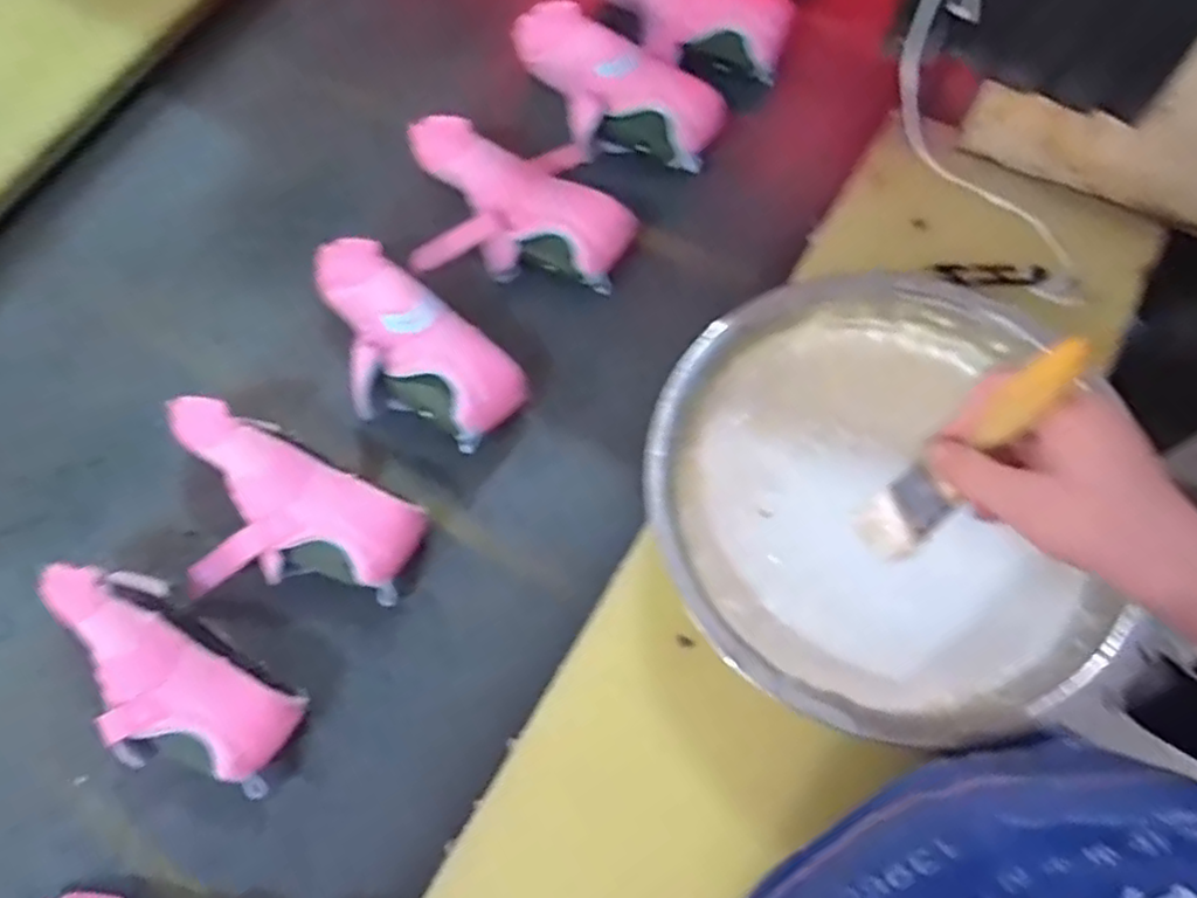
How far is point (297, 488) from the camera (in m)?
0.650
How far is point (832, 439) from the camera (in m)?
0.548
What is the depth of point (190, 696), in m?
0.603
